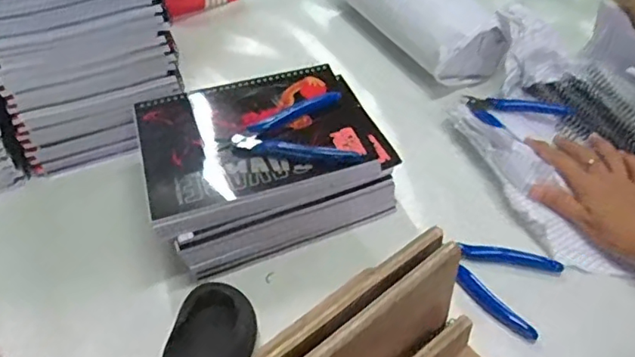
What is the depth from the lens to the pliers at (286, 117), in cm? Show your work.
Opposite edges: (229, 140), (341, 96)
True span across the line of sight ≈ 11.4 cm
Apparent span = √((341 − 229)² + (140 − 96)²) = 120 px
Focal length ≈ 570 px
Distance = focal length × true span ÷ apparent span = 570 × 11.4 ÷ 120 = 54.1 cm
